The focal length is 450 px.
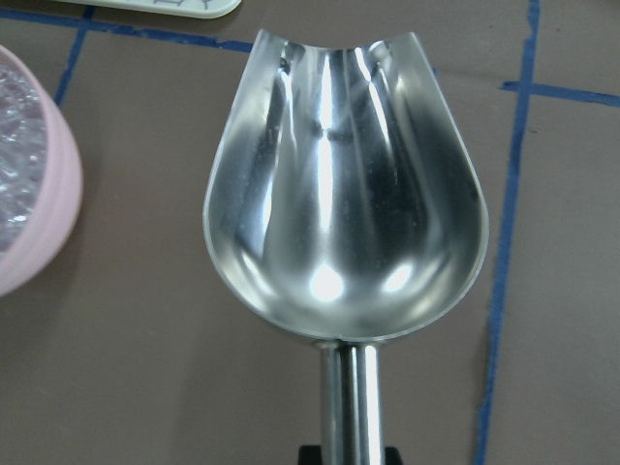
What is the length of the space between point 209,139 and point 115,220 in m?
0.103

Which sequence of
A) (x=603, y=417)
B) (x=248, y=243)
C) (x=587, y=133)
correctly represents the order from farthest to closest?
(x=587, y=133), (x=603, y=417), (x=248, y=243)

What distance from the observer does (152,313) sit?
35.3 cm

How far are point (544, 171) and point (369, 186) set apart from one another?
268mm

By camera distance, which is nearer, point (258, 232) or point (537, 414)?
point (258, 232)

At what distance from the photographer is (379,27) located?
1.280ft

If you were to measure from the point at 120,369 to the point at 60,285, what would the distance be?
8.7cm

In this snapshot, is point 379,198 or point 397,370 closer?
point 379,198

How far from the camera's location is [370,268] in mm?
131

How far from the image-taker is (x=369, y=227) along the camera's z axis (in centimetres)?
13.6

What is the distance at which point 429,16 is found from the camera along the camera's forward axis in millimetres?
388

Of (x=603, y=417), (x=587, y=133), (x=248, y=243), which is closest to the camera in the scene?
(x=248, y=243)

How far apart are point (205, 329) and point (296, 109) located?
23.4 centimetres

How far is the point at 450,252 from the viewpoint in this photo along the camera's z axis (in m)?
0.130

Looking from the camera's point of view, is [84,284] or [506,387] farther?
[84,284]

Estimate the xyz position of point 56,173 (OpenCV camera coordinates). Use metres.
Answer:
(-0.168, -0.038, 0.296)

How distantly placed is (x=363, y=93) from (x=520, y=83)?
269 millimetres

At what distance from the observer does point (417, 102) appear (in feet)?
0.519

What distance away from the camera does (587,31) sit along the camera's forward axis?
37.4 centimetres

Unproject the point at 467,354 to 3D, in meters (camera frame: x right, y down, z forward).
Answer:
(0.114, 0.090, 0.328)

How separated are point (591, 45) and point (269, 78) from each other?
1.106 feet

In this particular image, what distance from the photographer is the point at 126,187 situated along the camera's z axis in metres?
0.377

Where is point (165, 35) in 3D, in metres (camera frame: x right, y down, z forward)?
(-0.132, -0.177, 0.406)
